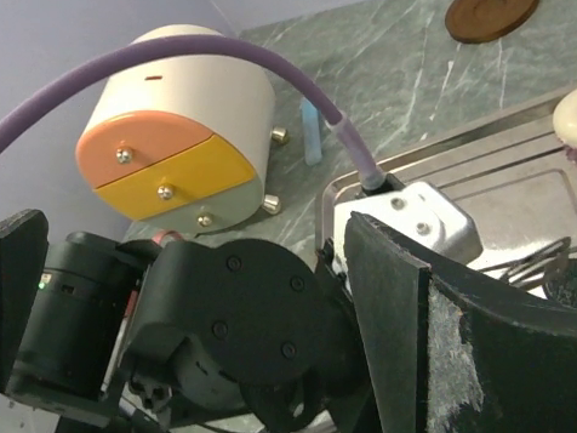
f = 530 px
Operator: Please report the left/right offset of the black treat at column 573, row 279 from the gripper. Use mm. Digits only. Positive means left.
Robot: -295
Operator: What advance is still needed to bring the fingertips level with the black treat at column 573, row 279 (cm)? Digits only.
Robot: 12
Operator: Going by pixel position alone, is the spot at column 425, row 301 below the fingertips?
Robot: yes
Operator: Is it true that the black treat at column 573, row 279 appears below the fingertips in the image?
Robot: yes
